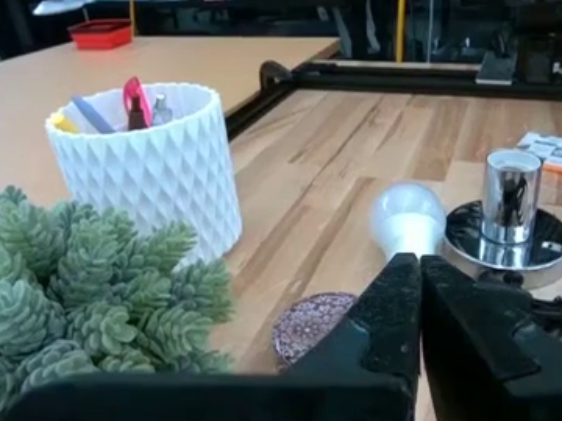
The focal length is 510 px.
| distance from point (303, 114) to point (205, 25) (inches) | 76.8 |
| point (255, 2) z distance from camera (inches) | 88.4 |
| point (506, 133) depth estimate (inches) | 22.3 |
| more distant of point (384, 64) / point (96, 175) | point (384, 64) |
